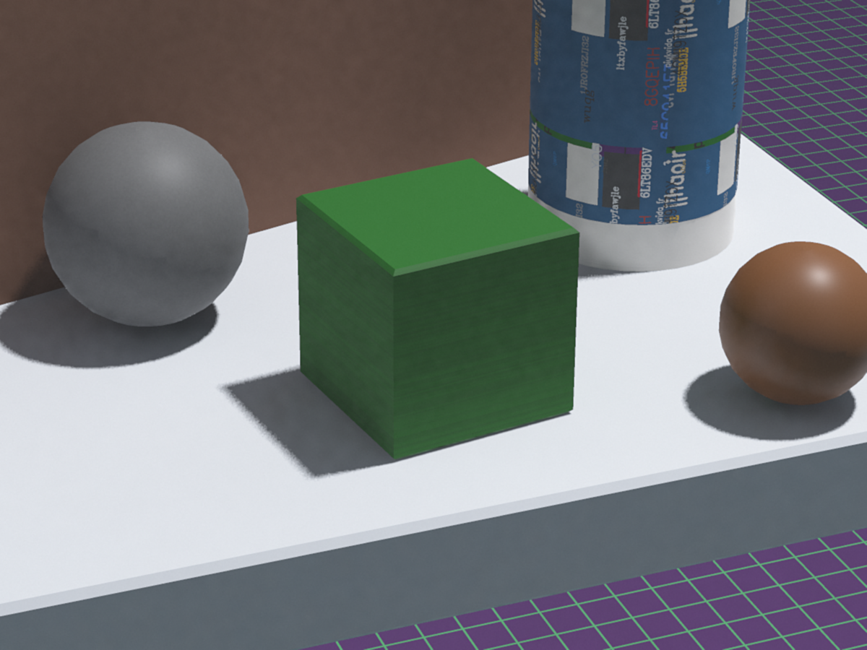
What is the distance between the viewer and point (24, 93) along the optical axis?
2.124 ft

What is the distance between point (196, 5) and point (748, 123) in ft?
8.200

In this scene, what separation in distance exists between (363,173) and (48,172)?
0.111 metres

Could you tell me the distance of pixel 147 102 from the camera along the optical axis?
2.206 feet

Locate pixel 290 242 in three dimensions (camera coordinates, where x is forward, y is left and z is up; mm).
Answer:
(707, 43, 25)

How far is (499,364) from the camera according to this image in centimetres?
59.4

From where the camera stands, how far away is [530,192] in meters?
0.707

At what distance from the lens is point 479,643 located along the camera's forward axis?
203.9 cm

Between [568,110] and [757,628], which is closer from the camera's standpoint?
[568,110]

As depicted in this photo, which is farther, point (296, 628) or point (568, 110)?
point (568, 110)

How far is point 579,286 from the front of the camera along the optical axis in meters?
0.681

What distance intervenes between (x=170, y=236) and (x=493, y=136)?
16.4 centimetres

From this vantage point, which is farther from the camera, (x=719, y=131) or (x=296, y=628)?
(x=719, y=131)

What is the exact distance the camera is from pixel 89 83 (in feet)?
2.160

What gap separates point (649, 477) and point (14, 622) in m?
0.161

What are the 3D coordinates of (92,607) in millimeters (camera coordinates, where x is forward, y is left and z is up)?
(540, 79, -65)

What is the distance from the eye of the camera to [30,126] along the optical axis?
0.652 m
